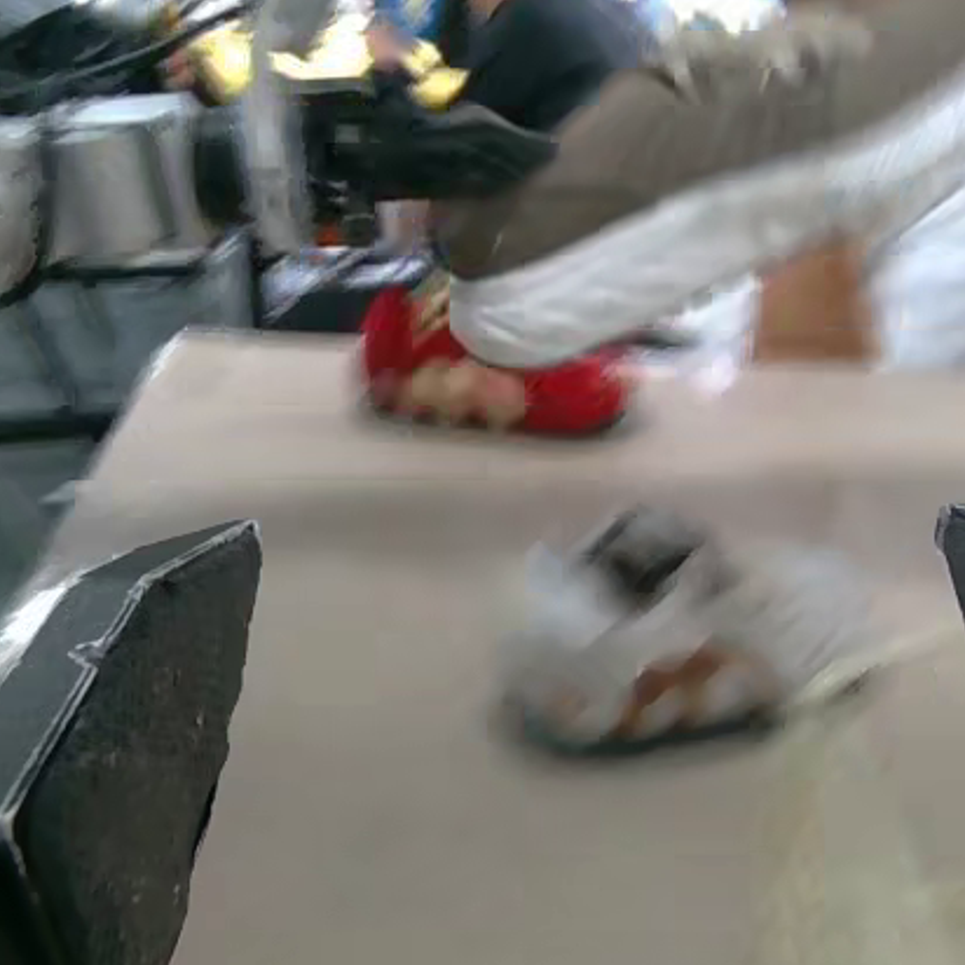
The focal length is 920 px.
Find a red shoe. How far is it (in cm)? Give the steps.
Position in the image: (422, 378)
Opposite edges: (362, 343), (619, 418)
Span in pixels = √((619 − 362)² + (418 − 343)²) = 268 px
True span ≈ 14.9 cm
Depth = focal length × true span ÷ span in pixels = 920 × 14.9 ÷ 268 = 51.1 cm
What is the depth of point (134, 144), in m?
0.36
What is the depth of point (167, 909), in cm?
7.4
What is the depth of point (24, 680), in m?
0.07
